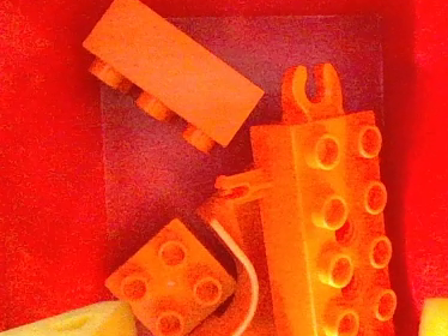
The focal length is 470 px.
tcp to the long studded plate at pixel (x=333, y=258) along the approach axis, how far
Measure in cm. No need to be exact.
about 3 centimeters

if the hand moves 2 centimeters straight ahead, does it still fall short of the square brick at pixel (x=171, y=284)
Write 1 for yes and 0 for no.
1

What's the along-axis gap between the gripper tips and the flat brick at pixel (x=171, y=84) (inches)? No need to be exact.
about 2 inches

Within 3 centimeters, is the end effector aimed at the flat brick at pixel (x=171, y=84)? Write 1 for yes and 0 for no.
0

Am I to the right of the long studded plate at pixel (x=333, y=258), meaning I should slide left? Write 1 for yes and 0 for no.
0

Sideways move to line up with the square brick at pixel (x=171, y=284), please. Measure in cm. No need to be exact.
3 centimeters left

